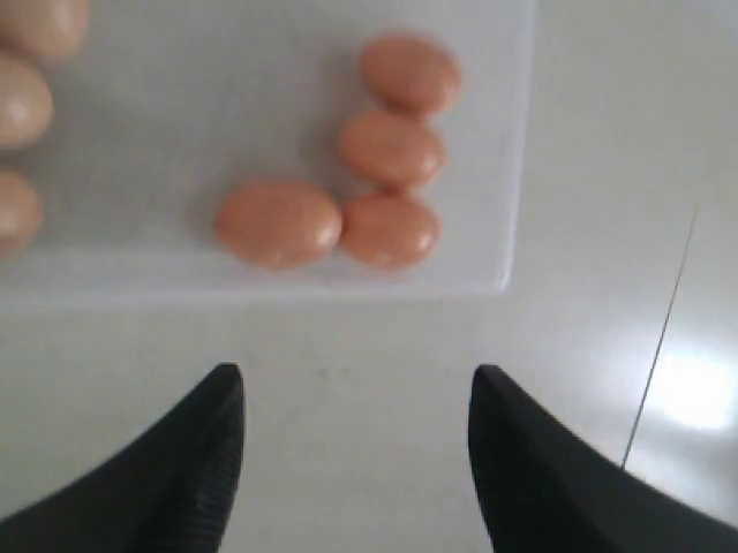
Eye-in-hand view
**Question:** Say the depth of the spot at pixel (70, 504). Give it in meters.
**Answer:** 0.071 m

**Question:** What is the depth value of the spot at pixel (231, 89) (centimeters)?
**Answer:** 27.8 cm

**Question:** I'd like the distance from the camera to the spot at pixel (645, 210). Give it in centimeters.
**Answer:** 47.1 cm

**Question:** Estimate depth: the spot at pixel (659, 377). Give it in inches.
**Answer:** 19.5 in

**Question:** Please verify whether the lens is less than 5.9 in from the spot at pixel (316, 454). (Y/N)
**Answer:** N

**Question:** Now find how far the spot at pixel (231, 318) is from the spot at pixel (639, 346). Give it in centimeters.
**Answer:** 35.7 cm

